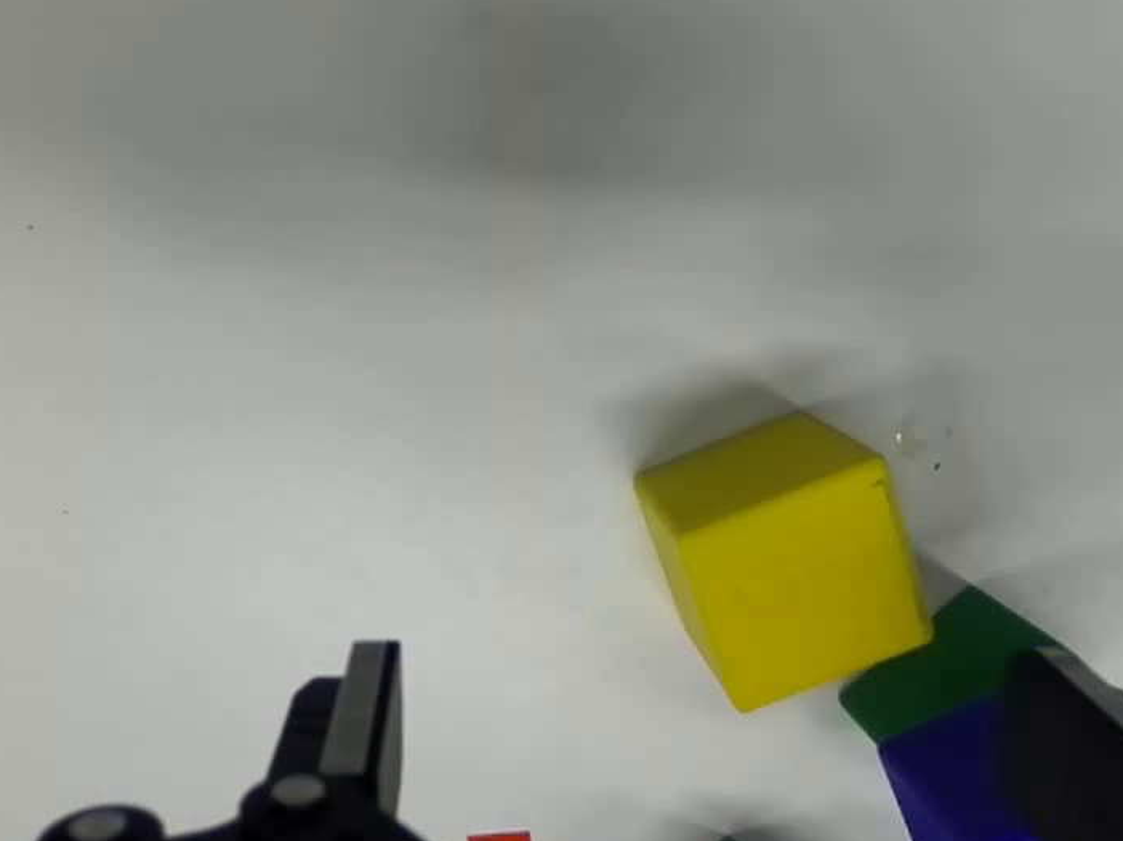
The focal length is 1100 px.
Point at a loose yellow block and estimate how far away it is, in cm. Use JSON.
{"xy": [805, 580], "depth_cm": 25.0}
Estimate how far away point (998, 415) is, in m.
0.293
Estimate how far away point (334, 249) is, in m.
0.269
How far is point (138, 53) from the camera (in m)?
0.252
